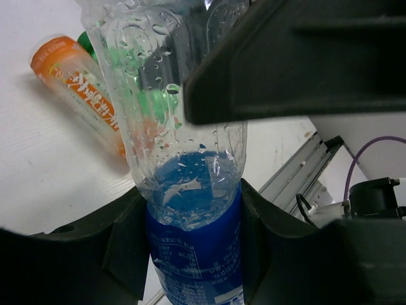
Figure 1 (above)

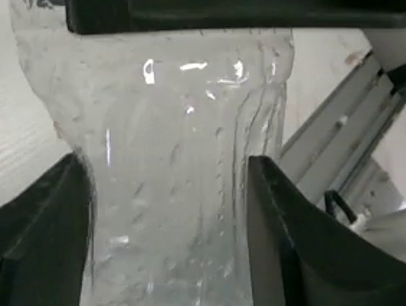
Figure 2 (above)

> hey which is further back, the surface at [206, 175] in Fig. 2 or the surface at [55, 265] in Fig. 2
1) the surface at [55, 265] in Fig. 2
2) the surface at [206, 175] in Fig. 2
2) the surface at [206, 175] in Fig. 2
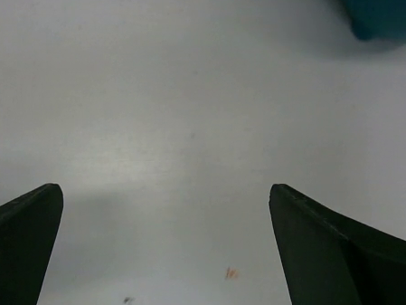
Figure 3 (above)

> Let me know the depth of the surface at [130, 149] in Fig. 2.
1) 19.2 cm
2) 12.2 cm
1) 19.2 cm
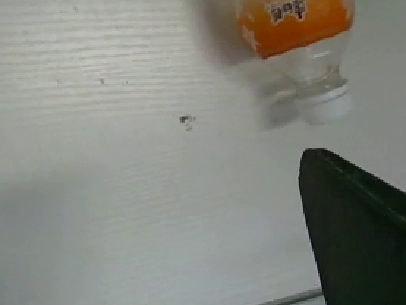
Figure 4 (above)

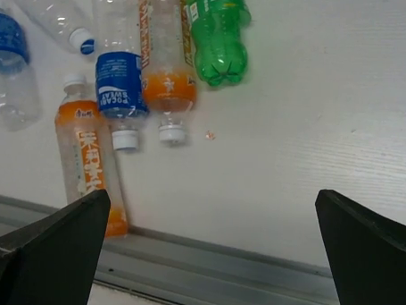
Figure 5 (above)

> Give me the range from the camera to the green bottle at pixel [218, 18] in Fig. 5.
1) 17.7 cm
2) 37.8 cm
2) 37.8 cm
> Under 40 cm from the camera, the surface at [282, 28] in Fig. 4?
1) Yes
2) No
1) Yes
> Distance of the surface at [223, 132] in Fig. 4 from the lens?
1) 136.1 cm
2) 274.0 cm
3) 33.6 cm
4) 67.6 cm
3) 33.6 cm
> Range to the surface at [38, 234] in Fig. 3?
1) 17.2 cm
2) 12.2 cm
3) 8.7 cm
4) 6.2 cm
2) 12.2 cm
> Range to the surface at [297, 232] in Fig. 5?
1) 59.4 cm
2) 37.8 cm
2) 37.8 cm
